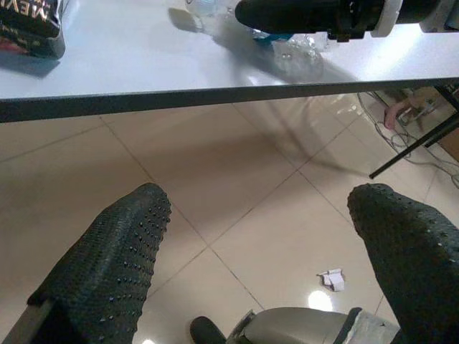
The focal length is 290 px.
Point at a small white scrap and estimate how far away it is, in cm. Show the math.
Position in the image: (332, 277)
Edges: (329, 270), (333, 290)
Size in pixels = √((333 - 329)² + (290 - 270)²) = 20 px
Physical size ≈ 6.5 cm
Distance from the camera = focal length × physical size / size in pixels = 290 × 6.5 / 20 = 94.2 cm
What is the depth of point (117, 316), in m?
0.06
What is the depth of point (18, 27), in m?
0.12
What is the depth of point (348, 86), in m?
0.28
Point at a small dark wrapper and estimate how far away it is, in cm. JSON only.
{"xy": [31, 23], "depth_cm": 12.2}
